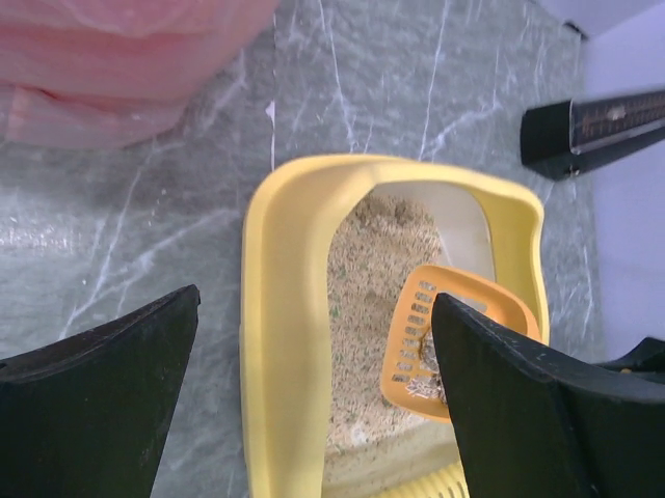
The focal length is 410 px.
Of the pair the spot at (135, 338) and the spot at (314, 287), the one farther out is the spot at (314, 287).
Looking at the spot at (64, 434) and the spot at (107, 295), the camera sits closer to the spot at (64, 434).
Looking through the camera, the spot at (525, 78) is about 0.637 m away.
